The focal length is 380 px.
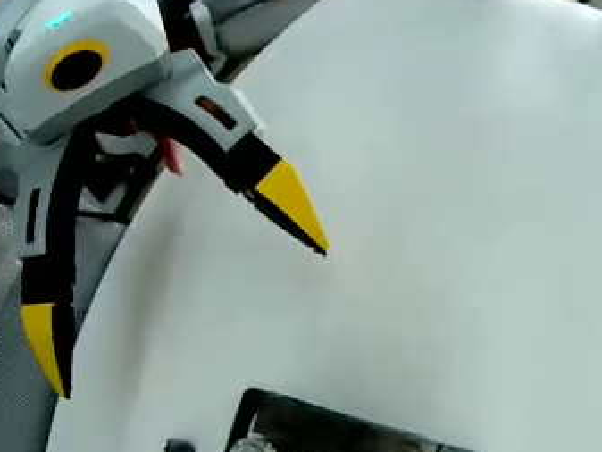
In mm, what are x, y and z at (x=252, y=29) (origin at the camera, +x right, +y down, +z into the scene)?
(-225, -775, 1335)

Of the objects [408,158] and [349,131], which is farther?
[349,131]

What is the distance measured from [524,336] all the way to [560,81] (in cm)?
27.8

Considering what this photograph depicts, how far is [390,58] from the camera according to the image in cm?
36.1

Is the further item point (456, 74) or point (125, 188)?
point (125, 188)

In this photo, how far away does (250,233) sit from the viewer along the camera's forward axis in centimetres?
26.6

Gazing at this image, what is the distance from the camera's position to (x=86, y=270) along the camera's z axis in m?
0.299

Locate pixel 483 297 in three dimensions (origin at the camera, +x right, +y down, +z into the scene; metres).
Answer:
(0.103, 0.038, 0.194)

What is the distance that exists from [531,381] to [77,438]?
31.2cm

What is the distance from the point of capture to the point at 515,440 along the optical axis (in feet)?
0.472

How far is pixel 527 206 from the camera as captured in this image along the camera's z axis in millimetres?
221

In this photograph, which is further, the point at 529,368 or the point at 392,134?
the point at 392,134

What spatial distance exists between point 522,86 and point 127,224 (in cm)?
38.1

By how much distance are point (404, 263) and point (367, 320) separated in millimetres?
42

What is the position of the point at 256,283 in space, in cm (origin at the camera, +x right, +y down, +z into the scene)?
(-2.9, 3.6, 24.1)

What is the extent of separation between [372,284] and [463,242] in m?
0.063

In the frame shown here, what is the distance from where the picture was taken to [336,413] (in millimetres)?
145

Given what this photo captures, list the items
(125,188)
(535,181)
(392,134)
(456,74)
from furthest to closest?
(125,188)
(456,74)
(392,134)
(535,181)

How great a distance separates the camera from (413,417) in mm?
167

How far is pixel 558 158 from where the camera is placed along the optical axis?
240 millimetres

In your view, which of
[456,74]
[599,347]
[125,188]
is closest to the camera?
[599,347]

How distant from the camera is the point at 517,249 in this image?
0.674 feet

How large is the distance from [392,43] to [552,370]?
0.360 m
